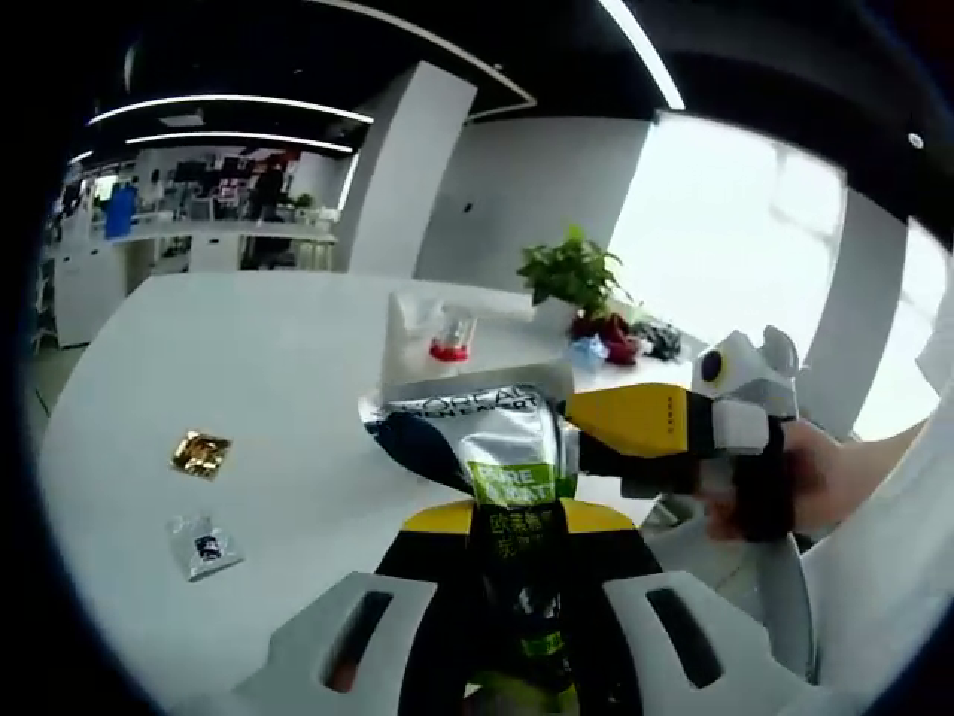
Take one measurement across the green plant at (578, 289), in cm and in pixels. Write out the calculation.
Real span ≈ 26.6 cm
Edges: (558, 245), (591, 315)
Span in the image = √((591 - 558)² + (315 - 245)²) = 77 px
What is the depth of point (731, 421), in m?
0.12
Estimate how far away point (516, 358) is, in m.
0.74
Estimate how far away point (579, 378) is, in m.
0.74
